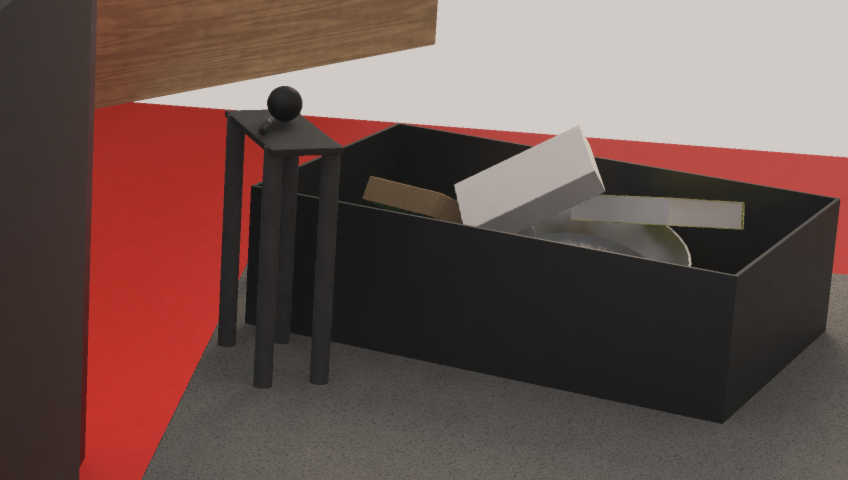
Q1. Estimate, in the real 3D scene, the distance from the surface at (338, 241) to the ball seen at (284, 103).
A1. 0.2 m

Q2. Estimate the real-world distance between the surface at (210, 257) and the book seen at (661, 211).
A2. 3.4 m

Q3. Depth estimate for the book seen at (661, 211), please.
A3. 2.9 m

Q4. How long would a straight line from the box seen at (531, 185) to the surface at (770, 205) be?
A4. 0.3 m

Q5. Estimate the distance from the camera to the surface at (338, 241).
A5. 2.9 m

Q6. Judge whether the box seen at (531, 185) lies more than 1 m away from the camera.
A6. yep

